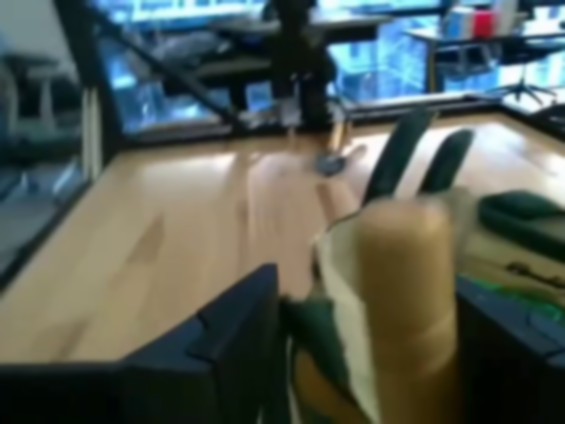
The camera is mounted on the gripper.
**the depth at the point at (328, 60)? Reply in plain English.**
Roughly 641 mm from the viewpoint.

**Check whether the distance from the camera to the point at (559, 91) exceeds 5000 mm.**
no

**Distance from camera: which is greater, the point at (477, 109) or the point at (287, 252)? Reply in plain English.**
The point at (477, 109) is more distant.

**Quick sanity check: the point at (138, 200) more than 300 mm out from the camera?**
yes

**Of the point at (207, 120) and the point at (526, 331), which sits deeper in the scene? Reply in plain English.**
The point at (207, 120) is further away.

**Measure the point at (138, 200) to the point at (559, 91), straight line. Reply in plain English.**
Around 4105 mm, point to point.

